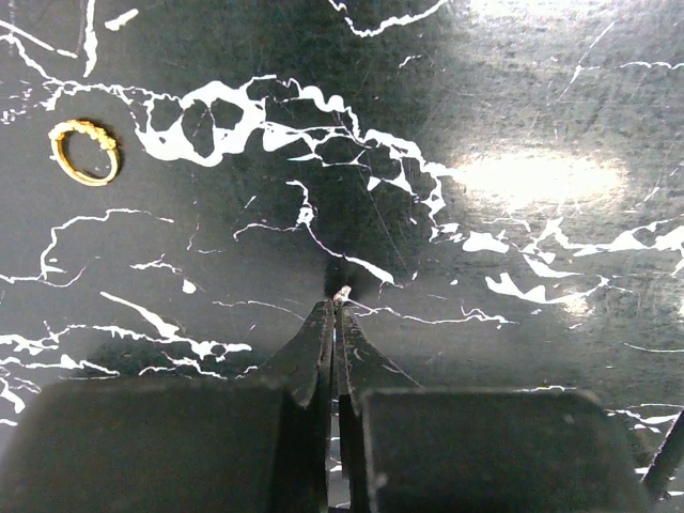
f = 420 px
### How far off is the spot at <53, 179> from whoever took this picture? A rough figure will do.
147 mm

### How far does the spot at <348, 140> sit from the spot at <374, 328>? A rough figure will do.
72 mm

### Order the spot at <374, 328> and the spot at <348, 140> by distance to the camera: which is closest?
the spot at <348, 140>

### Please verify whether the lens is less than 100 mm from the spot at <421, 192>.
no

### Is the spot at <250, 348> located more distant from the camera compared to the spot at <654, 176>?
yes

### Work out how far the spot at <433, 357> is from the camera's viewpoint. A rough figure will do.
165 mm

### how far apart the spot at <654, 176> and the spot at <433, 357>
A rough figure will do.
95 mm

